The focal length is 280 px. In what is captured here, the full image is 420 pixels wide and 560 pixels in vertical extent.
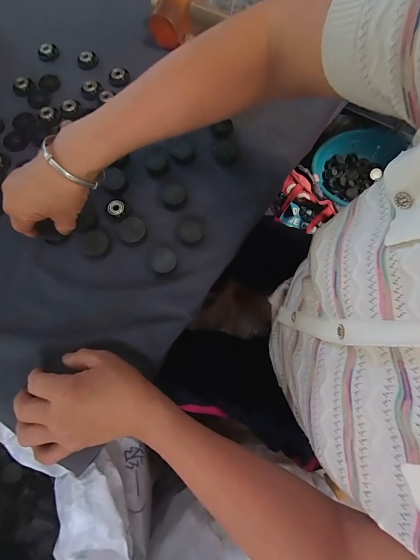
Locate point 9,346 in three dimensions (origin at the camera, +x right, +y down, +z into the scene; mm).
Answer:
(-232, 77, 326)

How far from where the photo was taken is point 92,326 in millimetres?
326

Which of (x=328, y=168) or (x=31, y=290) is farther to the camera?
(x=328, y=168)

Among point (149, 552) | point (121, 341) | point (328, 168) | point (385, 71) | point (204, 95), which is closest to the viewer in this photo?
point (385, 71)

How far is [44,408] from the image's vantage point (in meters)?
0.27

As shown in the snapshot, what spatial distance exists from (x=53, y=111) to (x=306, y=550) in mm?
594

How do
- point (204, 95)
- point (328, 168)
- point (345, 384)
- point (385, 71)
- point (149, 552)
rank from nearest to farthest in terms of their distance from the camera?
point (385, 71)
point (345, 384)
point (204, 95)
point (149, 552)
point (328, 168)

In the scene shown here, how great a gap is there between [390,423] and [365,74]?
236mm

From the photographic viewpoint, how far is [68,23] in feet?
1.98

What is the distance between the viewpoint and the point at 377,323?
7.74 inches

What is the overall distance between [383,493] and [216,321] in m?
0.52

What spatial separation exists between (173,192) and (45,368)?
260mm

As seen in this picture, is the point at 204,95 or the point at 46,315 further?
the point at 46,315

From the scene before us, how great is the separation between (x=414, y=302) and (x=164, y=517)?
1.686 ft

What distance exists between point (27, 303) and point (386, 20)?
41.3 cm

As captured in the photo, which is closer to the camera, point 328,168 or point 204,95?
point 204,95

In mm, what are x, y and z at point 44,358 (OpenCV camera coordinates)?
(-186, 88, 317)

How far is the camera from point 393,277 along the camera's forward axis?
0.623ft

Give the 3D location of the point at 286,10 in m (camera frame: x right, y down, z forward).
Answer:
(0.062, -0.219, 0.229)

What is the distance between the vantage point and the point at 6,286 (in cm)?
34.6

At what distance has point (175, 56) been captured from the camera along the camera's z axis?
0.25m

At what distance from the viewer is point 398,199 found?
0.665ft

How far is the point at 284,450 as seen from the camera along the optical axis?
419 millimetres
